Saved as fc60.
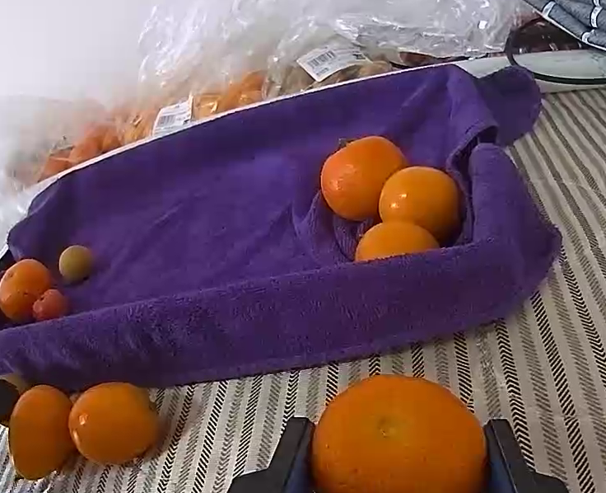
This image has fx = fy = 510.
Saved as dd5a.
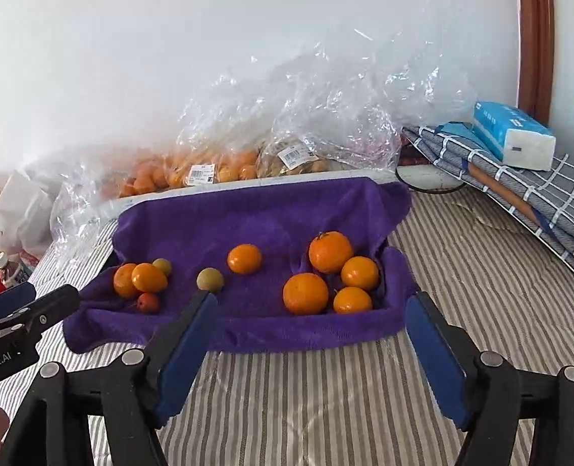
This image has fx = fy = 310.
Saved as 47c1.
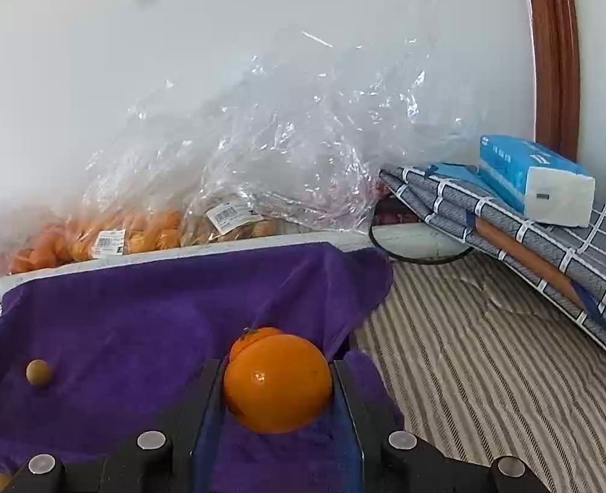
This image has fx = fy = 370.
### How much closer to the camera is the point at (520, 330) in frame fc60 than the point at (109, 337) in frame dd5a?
12.0 cm.

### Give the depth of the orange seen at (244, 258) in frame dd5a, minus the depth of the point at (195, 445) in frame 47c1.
25.4 cm.

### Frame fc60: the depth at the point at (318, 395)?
Approx. 17.7 cm.

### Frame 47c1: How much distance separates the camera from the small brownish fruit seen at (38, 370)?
Approx. 23.1 cm.

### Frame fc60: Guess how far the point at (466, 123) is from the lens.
Approx. 23.2 cm.

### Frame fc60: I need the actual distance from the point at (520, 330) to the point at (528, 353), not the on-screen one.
Approx. 1.1 cm.

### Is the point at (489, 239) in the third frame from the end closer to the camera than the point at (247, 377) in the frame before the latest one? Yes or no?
Yes.

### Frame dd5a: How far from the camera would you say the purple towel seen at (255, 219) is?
Approx. 39.5 cm.

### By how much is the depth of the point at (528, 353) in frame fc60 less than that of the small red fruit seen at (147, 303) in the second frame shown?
14.2 cm.

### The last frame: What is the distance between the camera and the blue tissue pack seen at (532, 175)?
Approx. 29.4 cm.

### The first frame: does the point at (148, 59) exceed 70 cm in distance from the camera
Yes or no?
No.

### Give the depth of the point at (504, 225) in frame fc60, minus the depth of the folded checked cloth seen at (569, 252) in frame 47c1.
-5.4 cm.

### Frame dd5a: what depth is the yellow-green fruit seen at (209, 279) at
Approx. 30.8 cm.

